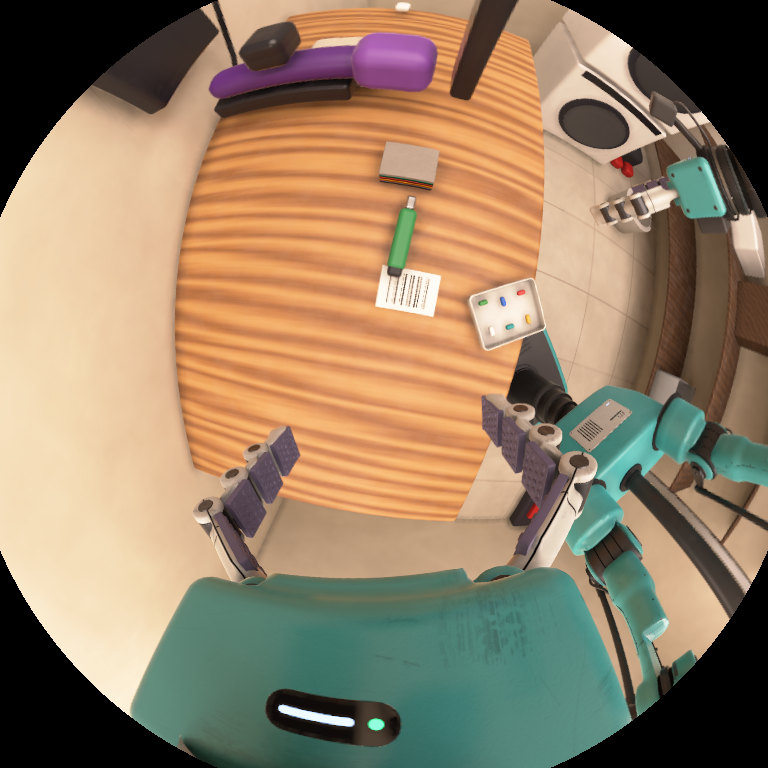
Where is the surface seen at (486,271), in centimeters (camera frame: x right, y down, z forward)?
(19.7, -21.7, 42.5)

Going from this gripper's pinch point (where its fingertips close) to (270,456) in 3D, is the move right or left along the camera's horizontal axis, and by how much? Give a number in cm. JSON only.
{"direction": "left", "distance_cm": 6.1}

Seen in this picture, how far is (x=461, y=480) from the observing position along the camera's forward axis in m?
0.580

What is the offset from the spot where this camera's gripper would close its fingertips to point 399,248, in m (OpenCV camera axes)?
(0.025, -0.258, 0.240)

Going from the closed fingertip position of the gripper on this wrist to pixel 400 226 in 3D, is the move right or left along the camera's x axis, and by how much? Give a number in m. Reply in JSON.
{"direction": "right", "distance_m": 0.027}

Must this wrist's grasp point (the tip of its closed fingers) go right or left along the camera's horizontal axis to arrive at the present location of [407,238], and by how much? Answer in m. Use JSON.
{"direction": "right", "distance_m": 0.039}

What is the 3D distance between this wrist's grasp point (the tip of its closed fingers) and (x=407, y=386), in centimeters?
35.9

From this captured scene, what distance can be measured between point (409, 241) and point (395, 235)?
2.6 centimetres

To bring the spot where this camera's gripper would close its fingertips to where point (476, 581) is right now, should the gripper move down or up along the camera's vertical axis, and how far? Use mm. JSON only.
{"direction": "down", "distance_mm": 17}

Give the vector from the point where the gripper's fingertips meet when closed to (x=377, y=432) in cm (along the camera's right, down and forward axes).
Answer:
(-1.5, 7.8, 39.0)

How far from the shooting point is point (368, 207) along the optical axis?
39.1 centimetres

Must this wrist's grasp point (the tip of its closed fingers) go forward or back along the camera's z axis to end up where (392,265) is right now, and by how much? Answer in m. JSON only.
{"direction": "forward", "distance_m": 0.251}

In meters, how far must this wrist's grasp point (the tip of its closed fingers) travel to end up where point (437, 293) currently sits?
0.365

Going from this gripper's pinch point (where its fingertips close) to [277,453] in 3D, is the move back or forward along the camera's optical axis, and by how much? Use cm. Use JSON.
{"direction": "back", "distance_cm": 2.0}

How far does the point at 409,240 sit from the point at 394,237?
26mm

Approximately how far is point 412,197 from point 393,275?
0.156 meters

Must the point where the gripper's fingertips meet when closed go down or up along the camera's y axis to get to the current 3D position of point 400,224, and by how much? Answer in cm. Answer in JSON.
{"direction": "up", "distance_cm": 30.1}

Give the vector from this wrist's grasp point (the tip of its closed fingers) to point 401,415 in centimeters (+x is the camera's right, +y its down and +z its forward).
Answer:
(3.6, 3.9, 37.6)

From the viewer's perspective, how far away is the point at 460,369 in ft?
1.606

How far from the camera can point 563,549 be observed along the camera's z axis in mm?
1306
